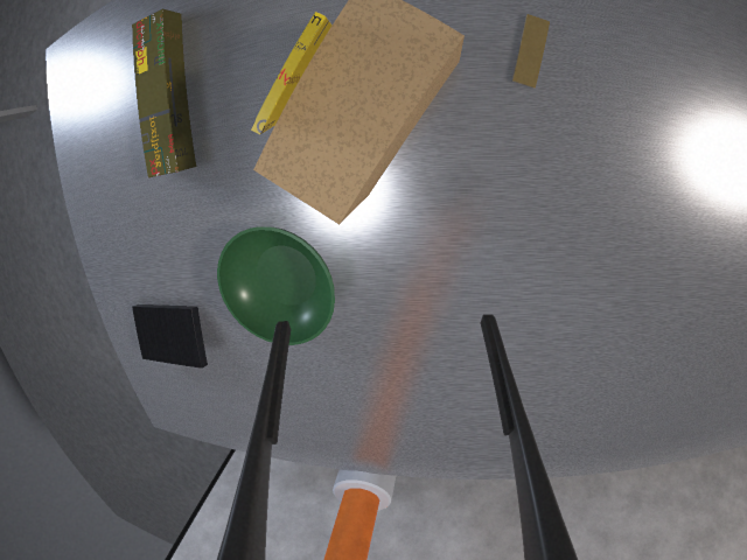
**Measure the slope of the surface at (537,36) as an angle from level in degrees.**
0

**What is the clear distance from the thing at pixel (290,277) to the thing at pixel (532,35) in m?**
0.217

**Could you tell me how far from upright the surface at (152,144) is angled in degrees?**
90

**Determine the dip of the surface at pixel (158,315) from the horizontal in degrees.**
14

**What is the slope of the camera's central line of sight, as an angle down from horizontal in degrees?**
63

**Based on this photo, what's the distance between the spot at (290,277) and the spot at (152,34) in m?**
0.287

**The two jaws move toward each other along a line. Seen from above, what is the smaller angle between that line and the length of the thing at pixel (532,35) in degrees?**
77

